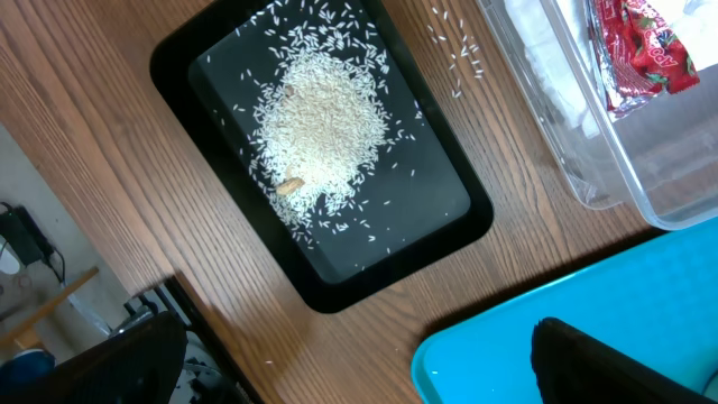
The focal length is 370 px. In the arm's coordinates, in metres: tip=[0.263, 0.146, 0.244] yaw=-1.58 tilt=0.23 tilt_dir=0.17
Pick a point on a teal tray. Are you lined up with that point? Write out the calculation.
Teal tray: at (640, 301)
Going straight down, the gripper lands at: (371, 178)
Error right in the picture: about 0.266 m
Error up in the picture: about -0.116 m
Picture right, in the arm's axes = (cos(yaw), sin(yaw)) = (cos(-1.58), sin(-1.58)) = (-0.009, -1.000)
Picture up, in the arm's axes = (-sin(yaw), cos(yaw)) = (1.000, -0.009)
Move = error right * picture right + error up * picture up = 0.266 * (-0.009, -1.000) + (-0.116) * (1.000, -0.009) = (-0.118, -0.265) m
New position = tip + move = (0.263, 0.146) + (-0.118, -0.265) = (0.145, -0.119) m
Length of the move = sqrt((-0.118)^2 + (-0.265)^2) = 0.290 m
Lined up (within 0.02 m)? 0.290 >= 0.02, so no
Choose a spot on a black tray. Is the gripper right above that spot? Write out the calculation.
Black tray: at (438, 214)
Going straight down, the gripper lands at: (371, 178)
Error right in the picture: about 0.064 m
Error up in the picture: about -0.033 m
Picture right, in the arm's axes = (cos(yaw), sin(yaw)) = (cos(-1.58), sin(-1.58)) = (-0.009, -1.000)
Picture up, in the arm's axes = (-sin(yaw), cos(yaw)) = (1.000, -0.009)
Move = error right * picture right + error up * picture up = 0.064 * (-0.009, -1.000) + (-0.033) * (1.000, -0.009) = (-0.034, -0.064) m
New position = tip + move = (0.263, 0.146) + (-0.034, -0.064) = (0.229, 0.082) m
Length of the move = sqrt((-0.034)^2 + (-0.064)^2) = 0.072 m
Lined up (within 0.02 m)? 0.072 >= 0.02, so no
